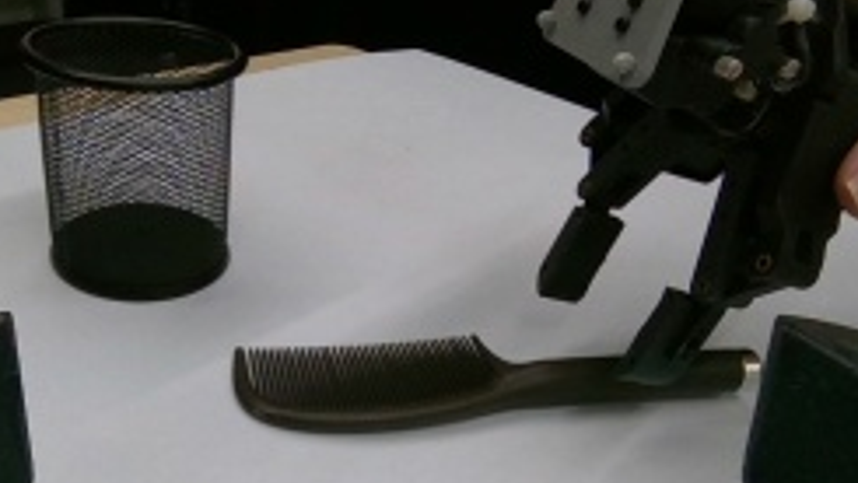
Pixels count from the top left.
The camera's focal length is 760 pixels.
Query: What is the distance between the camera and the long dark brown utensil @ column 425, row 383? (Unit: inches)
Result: 12.0 inches.
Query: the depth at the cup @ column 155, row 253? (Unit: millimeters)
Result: 327 millimeters.
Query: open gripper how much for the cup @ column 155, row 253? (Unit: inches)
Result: 2.9 inches.
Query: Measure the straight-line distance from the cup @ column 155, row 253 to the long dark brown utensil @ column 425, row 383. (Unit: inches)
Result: 5.0 inches.
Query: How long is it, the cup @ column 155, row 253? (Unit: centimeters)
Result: 12.5 centimeters.
